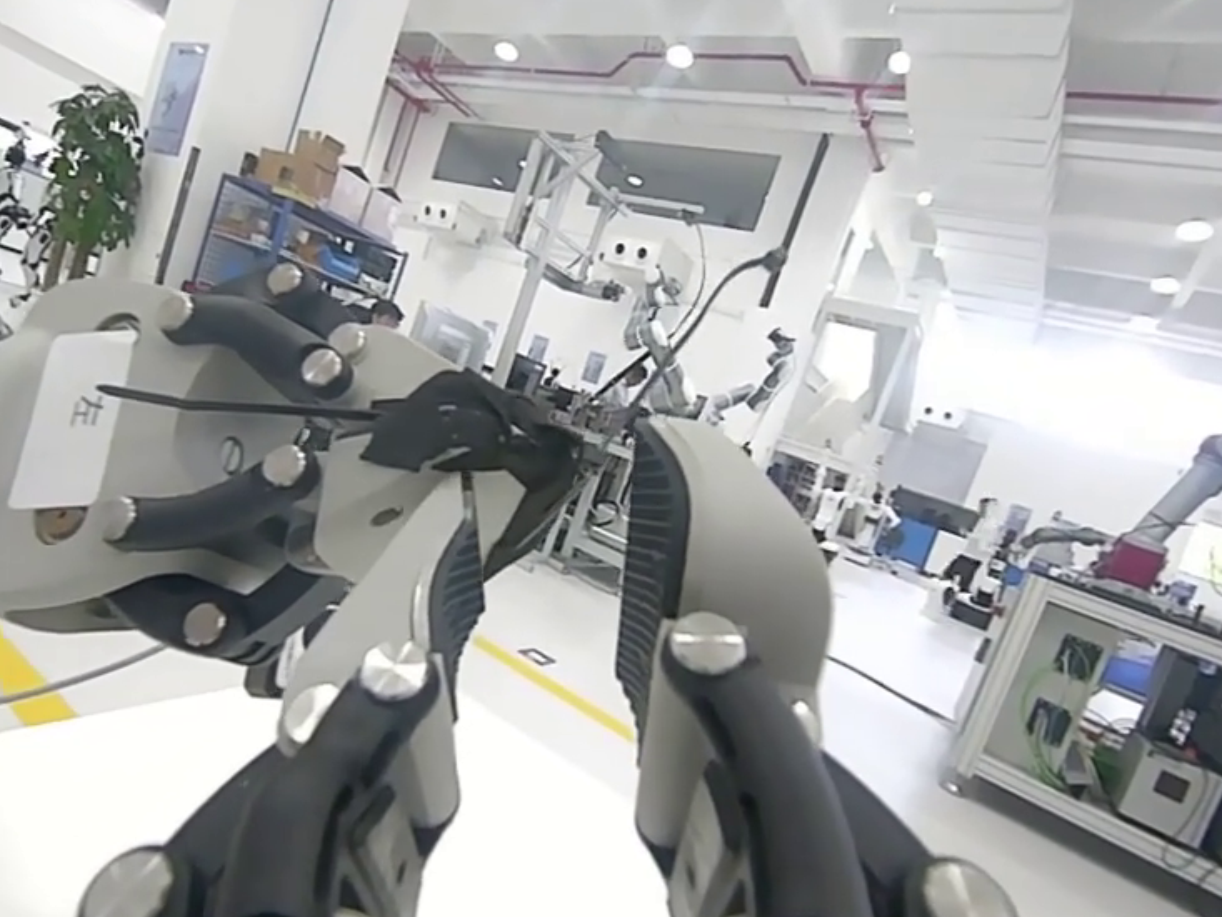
[request] Could you tell me the width of the white label seen at (72, 419) in centimetres? Digits only.
[reply] 1.6
[request] what is distance of the white label seen at (72, 419) to the camera
(Unit: centimetres) Digits only.
[reply] 14.9
[request] Give the true size of the white label seen at (72, 419) along its longest axis. (Unit: centimetres) Digits only.
[reply] 3.7
